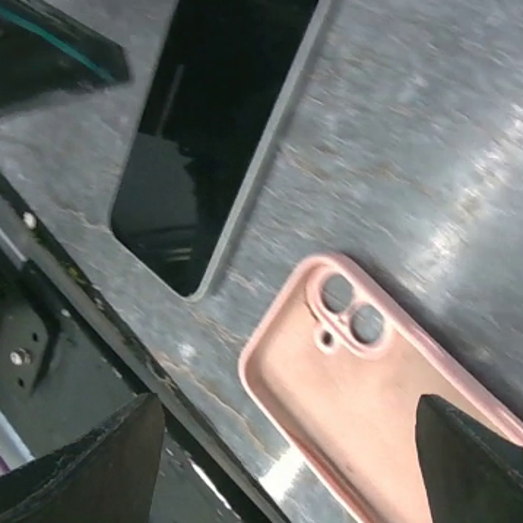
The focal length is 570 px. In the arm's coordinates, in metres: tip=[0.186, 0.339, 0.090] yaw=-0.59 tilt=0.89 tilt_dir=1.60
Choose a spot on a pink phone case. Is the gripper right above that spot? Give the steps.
Pink phone case: at (339, 393)
Where the gripper would land: (409, 355)
Offset right in the image ≈ -0.030 m
Offset up in the image ≈ -0.020 m
Image right, in the arm's axes = (cos(yaw), sin(yaw)) = (cos(-0.59), sin(-0.59)) = (0.831, -0.556)
Image up, in the arm's axes = (-sin(yaw), cos(yaw)) = (0.556, 0.831)
Move = offset right * image right + offset up * image up = -0.030 * (0.831, -0.556) + (-0.020) * (0.556, 0.831) = (-0.036, 0.000) m
Goal = tip + move = (0.186, 0.339) + (-0.036, 0.000) = (0.150, 0.339) m
Length of the move = sqrt((-0.036)^2 + 0.000^2) = 0.036 m
Lined up (within 0.02 m)? 0.036 >= 0.02, so no
